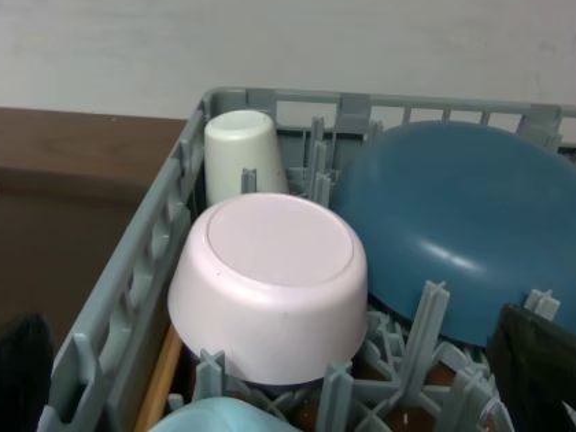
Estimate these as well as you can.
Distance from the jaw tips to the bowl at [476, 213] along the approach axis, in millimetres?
163 mm
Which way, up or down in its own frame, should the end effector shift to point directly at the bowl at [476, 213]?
down
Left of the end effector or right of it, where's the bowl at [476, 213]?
right
